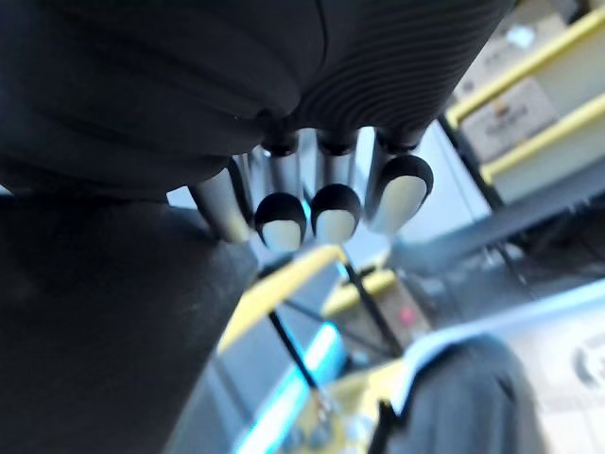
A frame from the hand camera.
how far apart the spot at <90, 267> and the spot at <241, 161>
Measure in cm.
About 5.8 centimeters apart.
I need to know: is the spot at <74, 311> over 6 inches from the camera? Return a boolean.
False
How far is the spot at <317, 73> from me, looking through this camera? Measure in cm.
It's about 6.5 centimeters away.
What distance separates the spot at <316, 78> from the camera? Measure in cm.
Roughly 6.7 centimeters.
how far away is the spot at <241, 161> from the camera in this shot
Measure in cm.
Depth: 10.3 centimeters.
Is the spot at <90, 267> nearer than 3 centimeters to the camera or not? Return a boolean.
False
